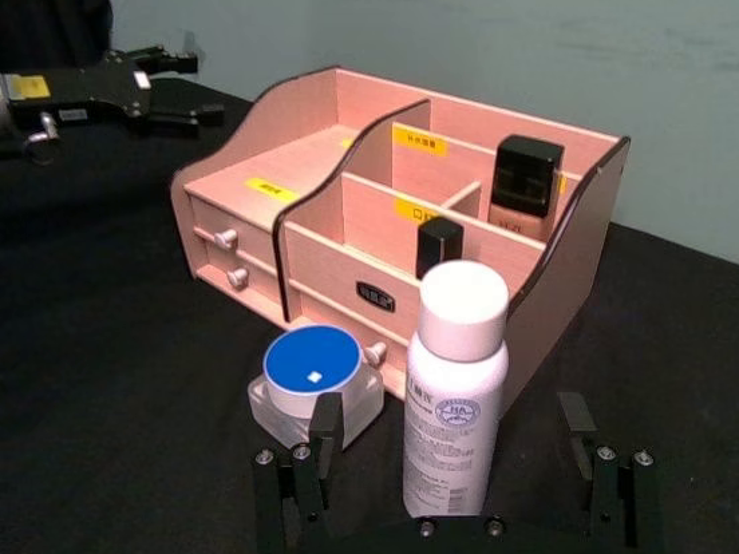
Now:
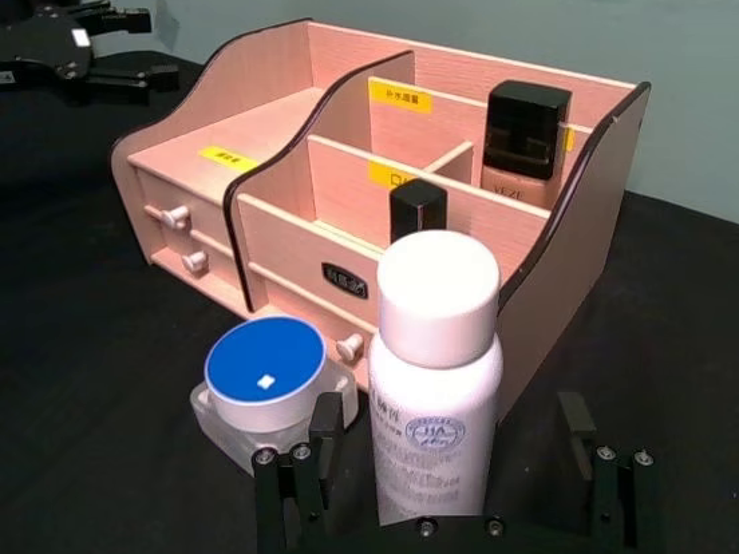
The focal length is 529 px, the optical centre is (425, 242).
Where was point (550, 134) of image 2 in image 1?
[546, 179]
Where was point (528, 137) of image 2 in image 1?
[528, 178]
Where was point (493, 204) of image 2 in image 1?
[499, 236]
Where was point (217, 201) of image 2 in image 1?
[267, 227]
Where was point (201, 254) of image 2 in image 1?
[243, 271]
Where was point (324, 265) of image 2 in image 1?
[358, 284]
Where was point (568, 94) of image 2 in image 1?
[561, 148]
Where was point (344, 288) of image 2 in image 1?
[375, 303]
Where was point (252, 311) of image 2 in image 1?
[288, 321]
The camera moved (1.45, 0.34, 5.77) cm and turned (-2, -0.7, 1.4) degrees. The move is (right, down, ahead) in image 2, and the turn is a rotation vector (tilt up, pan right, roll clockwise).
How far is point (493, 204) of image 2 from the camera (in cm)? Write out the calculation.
Match in image 1: (499, 236)
Lens distortion: small
Without the rotation = (499, 236) rotated by (2, 0.7, -1.4) degrees = (505, 216)
Parallax in x = 505 - 493 = 12 px
Pixels from centre = 505 - 425 = 80 px
Depth = (focal length · move right - pixels from centre · move ahead) / parallax = (529 · 1.45 - 80 · 5.77) / 12 = (767.05 - 461.6) / 12 = 305.45 / 12 = 25.5 cm
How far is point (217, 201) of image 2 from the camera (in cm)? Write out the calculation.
Match in image 1: (267, 227)
Lens distortion: small
Without the rotation = (267, 227) rotated by (2, 0.7, -1.4) degrees = (273, 212)
Parallax in x = 273 - 217 = 56 px
Pixels from centre = 273 - 425 = -152 px
Depth = (focal length · move right - pixels from centre · move ahead) / parallax = (529 · 1.45 - (-152) · 5.77) / 56 = (767.05 - (-877.04)) / 56 = 1644.09 / 56 = 29.4 cm
